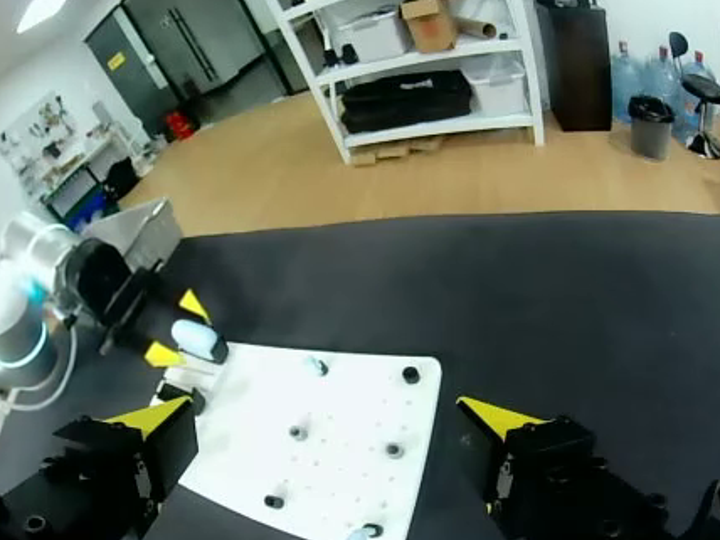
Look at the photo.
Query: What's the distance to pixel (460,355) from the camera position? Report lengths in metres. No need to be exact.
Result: 0.3
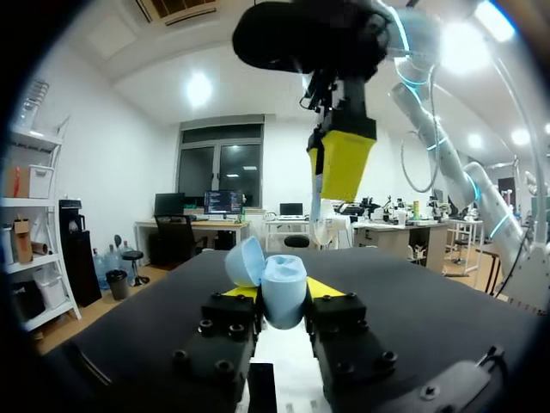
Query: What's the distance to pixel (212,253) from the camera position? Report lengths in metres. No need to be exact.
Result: 0.6
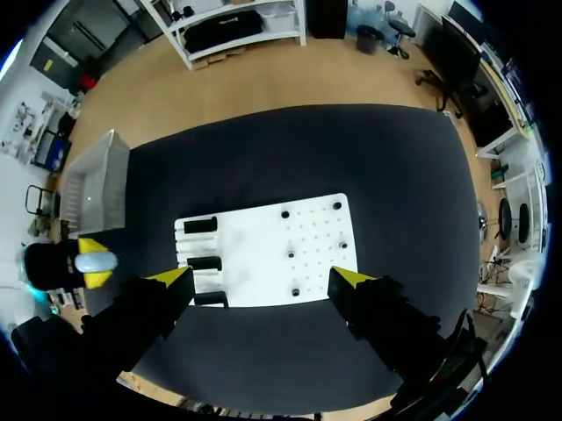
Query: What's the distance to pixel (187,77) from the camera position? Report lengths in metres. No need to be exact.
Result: 1.4
